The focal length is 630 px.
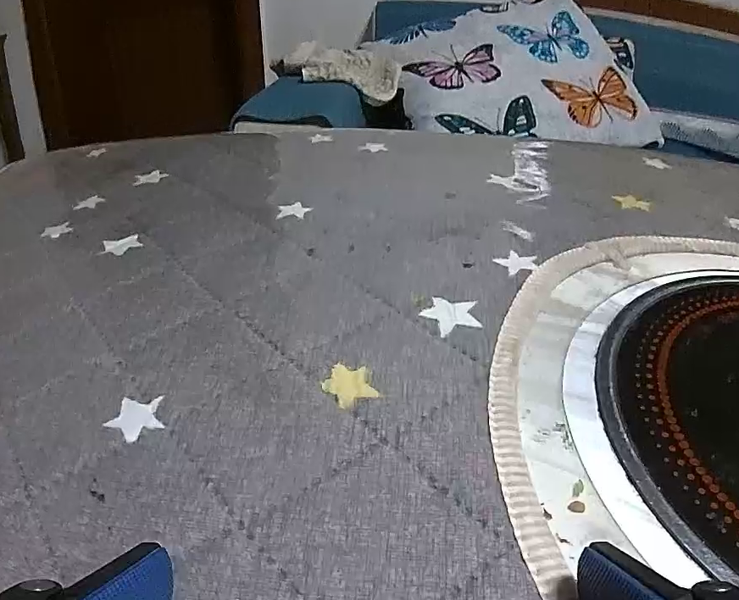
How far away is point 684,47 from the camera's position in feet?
5.045

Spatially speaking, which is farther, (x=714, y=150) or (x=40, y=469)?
(x=714, y=150)

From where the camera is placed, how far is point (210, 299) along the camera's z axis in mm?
273

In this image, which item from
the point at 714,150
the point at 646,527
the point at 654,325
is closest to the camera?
the point at 646,527

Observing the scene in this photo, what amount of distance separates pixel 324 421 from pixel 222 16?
6.729 ft

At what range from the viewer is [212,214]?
0.362 metres

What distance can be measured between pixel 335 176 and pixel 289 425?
24.2 centimetres

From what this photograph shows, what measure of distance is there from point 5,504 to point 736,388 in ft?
0.881

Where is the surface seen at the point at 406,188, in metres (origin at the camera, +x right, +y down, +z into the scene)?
(0.023, -0.070, 0.387)

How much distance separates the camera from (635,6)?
1813 millimetres

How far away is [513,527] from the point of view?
0.532 feet

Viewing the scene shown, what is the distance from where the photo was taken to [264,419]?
204 millimetres

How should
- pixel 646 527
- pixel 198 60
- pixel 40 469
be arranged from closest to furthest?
pixel 646 527, pixel 40 469, pixel 198 60

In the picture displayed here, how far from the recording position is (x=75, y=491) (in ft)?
0.574

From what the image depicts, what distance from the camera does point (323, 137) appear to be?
1.620ft

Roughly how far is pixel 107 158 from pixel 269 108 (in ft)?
2.364

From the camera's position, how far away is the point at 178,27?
1.966 m

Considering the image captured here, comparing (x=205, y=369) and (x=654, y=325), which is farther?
(x=654, y=325)

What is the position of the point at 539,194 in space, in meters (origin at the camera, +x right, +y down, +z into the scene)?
(0.105, -0.068, 0.379)

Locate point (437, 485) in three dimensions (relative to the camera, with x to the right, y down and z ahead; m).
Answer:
(0.020, 0.054, 0.177)

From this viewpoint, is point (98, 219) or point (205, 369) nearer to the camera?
point (205, 369)

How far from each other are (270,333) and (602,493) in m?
0.140

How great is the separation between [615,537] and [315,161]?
33.9 centimetres
